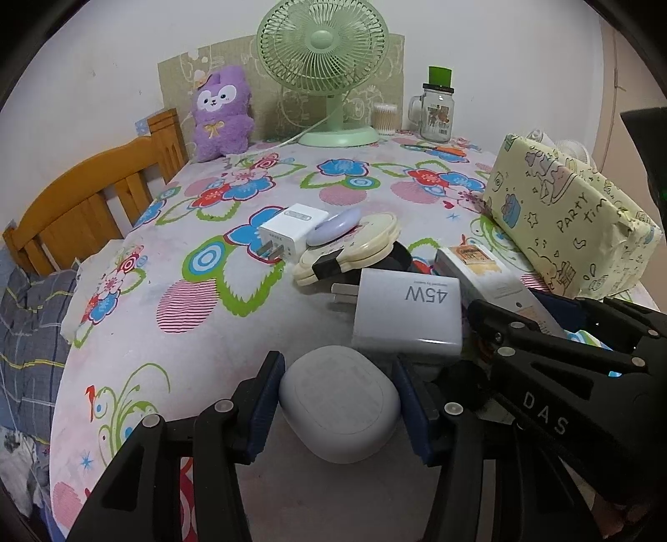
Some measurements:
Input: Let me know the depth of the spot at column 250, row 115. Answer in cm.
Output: about 47.8 centimetres
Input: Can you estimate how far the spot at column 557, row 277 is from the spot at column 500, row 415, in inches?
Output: about 5.1 inches
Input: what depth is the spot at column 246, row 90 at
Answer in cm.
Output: about 38.9 centimetres
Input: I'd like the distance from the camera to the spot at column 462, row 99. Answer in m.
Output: about 0.512 metres
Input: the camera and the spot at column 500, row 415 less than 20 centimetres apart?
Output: yes
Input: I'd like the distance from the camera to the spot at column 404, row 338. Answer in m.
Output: about 0.118 metres
